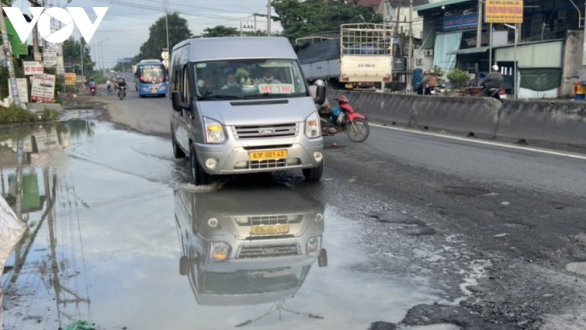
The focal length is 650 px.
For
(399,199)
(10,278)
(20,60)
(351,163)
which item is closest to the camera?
(10,278)

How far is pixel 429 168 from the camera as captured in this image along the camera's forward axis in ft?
35.2

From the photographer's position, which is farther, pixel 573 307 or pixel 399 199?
pixel 399 199

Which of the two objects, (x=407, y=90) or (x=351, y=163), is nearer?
(x=351, y=163)

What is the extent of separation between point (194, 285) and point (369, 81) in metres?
30.7

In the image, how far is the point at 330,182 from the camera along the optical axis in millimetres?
9907

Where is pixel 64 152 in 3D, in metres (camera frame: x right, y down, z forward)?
(-5.14, -0.28, 14.60)

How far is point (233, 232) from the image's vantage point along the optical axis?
22.9ft

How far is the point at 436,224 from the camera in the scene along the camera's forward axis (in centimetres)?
710

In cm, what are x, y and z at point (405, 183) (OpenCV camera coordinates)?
(165, 27, 947)

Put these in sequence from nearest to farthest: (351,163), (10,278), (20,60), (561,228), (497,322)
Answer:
(497,322) < (10,278) < (561,228) < (351,163) < (20,60)

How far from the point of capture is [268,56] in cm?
1033

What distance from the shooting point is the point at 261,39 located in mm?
10839

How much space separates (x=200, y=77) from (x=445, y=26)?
4623 centimetres

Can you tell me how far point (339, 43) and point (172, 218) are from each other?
28579mm

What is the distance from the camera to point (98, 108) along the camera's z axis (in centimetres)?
3355

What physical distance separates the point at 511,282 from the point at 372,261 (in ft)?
4.07

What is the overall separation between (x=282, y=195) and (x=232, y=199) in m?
0.74

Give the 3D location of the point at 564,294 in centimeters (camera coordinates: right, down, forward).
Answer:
(203, 97, 482)

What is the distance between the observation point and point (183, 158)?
1304 cm

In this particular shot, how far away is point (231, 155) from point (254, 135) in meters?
0.42

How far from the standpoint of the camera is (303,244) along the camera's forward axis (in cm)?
646

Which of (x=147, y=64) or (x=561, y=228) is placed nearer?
(x=561, y=228)
